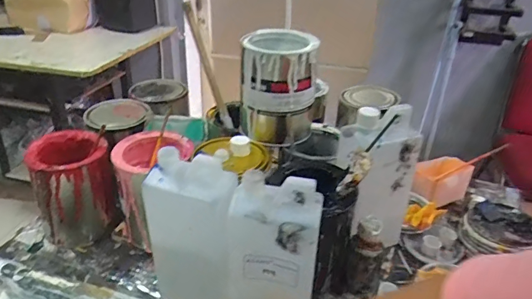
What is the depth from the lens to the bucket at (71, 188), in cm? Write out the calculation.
Edge pixels: (58, 130), (92, 243)
Physical span parallel to the image plane ≈ 17.8 cm
Span in the image = √((92 − 58)² + (243 − 130)²) = 118 px
Focal length ≈ 430 px
Depth = focal length × physical span ÷ span in the image = 430 × 17.8 ÷ 118 = 64.9 cm
